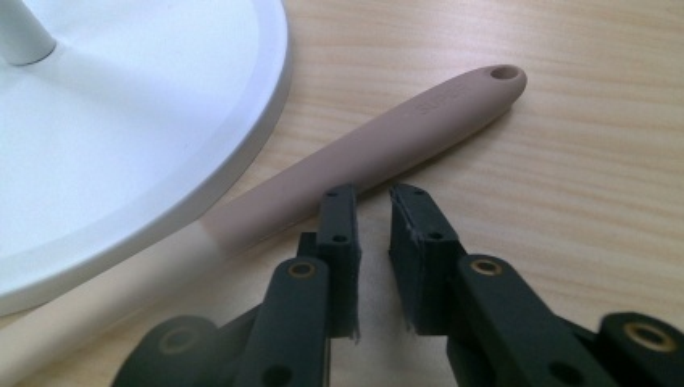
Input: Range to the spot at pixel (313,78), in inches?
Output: Approximately 5.9 inches.
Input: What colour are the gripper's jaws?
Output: The gripper's jaws are black.
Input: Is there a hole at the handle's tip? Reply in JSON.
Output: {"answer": "yes"}
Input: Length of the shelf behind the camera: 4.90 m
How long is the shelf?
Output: 4.90 m
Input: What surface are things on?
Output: They are on a light surface with a wood grain.
